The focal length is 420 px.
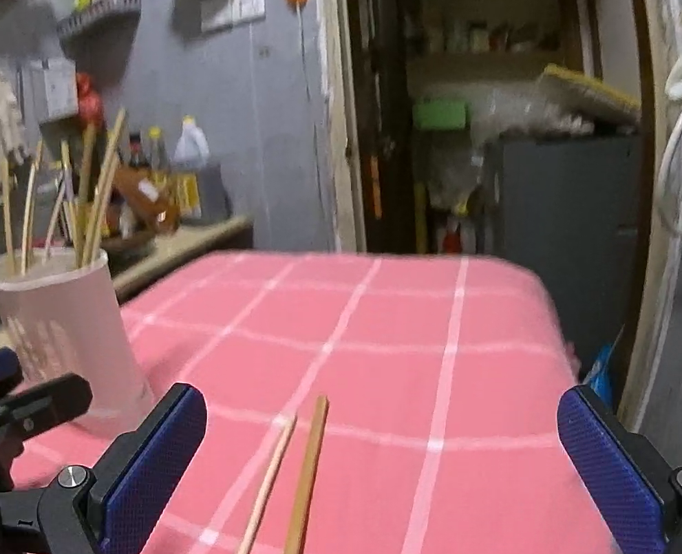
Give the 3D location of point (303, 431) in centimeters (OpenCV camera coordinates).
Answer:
(-2.7, 10.4, 27.3)

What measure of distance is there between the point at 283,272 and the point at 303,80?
516mm

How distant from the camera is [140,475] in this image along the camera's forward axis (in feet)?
0.244

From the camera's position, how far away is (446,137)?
196.0 centimetres

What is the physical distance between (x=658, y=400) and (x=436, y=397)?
0.906 meters

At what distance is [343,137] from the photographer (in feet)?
2.837

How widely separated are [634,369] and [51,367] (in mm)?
1130

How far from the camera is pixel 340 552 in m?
0.178

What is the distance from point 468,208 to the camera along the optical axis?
1.800 m

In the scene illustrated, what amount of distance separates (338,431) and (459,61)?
6.688 feet

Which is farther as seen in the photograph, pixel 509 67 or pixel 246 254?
pixel 509 67

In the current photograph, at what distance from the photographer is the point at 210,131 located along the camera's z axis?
93.4 cm

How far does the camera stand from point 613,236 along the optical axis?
106.8cm

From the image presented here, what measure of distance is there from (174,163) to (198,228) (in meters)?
0.168

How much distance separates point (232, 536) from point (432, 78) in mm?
2114

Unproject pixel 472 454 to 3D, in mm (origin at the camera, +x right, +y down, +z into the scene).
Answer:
(78, 109, 233)

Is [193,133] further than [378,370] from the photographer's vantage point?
Yes

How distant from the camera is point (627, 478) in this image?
0.063 m

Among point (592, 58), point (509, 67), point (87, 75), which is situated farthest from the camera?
point (509, 67)

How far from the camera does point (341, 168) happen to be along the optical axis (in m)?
0.888

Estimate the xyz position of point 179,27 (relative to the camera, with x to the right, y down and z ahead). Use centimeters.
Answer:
(-41.2, -60.7, 86.2)

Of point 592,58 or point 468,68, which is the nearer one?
point 592,58

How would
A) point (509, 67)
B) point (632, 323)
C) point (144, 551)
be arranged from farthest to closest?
1. point (509, 67)
2. point (632, 323)
3. point (144, 551)
